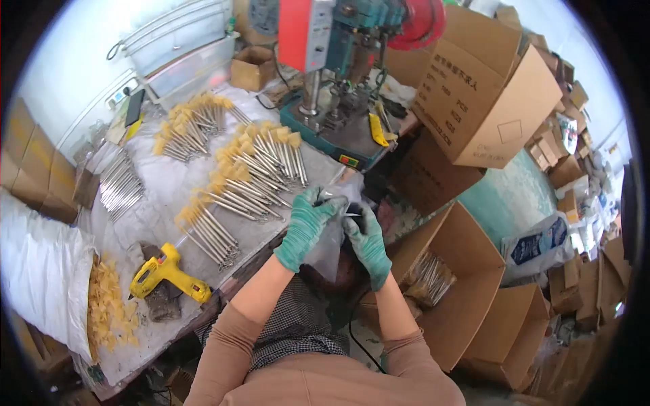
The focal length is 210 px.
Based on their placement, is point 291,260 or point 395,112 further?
point 395,112

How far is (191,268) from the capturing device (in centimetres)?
41.3

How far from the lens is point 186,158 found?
51.8 centimetres

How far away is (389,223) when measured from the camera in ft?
2.528

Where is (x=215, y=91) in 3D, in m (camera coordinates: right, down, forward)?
(-0.403, -0.474, 0.659)

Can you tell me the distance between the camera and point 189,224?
1.426 feet

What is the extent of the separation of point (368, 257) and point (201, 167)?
497mm

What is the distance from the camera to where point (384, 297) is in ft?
1.158

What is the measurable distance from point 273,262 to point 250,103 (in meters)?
0.571

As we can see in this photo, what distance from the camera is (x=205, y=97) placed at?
0.601 m

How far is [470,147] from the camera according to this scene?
1.645 feet

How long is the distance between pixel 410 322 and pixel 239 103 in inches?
32.27

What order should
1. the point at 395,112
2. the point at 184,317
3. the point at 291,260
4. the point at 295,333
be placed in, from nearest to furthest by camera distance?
1. the point at 291,260
2. the point at 184,317
3. the point at 295,333
4. the point at 395,112

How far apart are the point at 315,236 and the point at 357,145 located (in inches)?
12.70

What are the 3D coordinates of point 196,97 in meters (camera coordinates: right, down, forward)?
(-0.444, -0.415, 0.591)

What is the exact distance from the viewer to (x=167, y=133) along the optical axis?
521 millimetres

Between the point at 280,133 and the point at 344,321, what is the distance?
0.799 m

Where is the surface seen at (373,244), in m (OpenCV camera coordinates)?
(0.098, 0.058, 0.355)

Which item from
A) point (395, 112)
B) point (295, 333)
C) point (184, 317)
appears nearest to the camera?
point (184, 317)

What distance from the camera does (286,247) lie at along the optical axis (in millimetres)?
317

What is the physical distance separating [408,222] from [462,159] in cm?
55.4

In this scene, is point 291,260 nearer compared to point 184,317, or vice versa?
point 291,260
